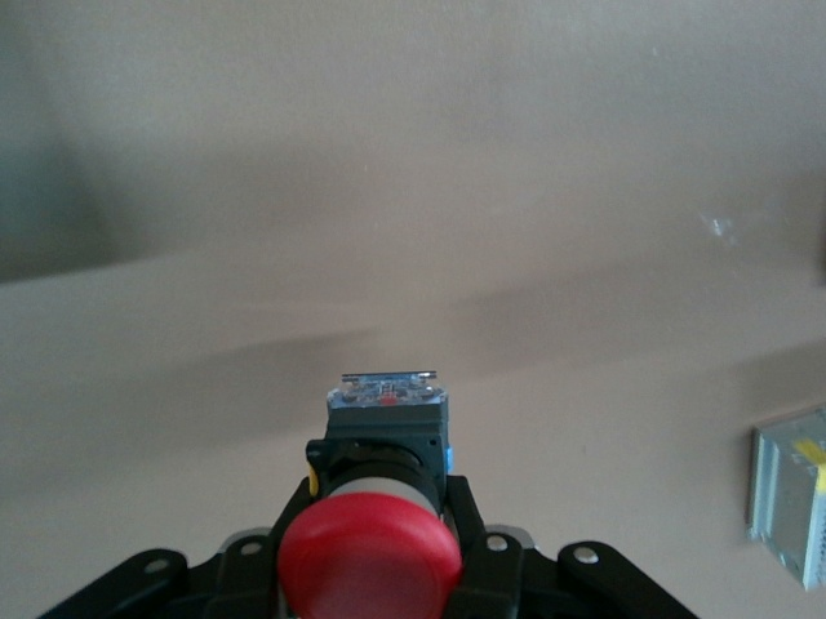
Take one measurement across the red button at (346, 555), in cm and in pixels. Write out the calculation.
Real size ≈ 3.9 cm
Edge pixels: (279, 555), (460, 555)
Size in the image = 460 − 279 = 181 px
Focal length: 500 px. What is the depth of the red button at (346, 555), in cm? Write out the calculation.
Depth = focal length × real size ÷ size in the image = 500 × 3.9 ÷ 181 = 10.8 cm
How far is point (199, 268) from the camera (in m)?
0.21
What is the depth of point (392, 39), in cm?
18.7
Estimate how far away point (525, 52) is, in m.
0.20
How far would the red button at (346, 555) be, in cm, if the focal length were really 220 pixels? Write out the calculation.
Depth = focal length × real size ÷ size in the image = 220 × 3.9 ÷ 181 = 4.7 cm
